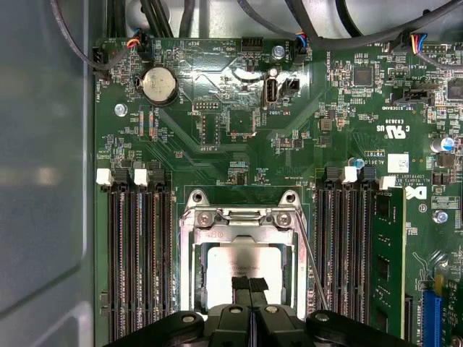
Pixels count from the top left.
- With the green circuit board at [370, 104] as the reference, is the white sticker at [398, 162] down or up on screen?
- down
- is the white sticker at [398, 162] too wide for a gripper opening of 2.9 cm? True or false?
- false
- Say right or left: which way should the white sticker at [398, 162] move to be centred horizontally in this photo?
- left
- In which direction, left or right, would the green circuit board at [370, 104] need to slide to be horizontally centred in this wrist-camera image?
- left
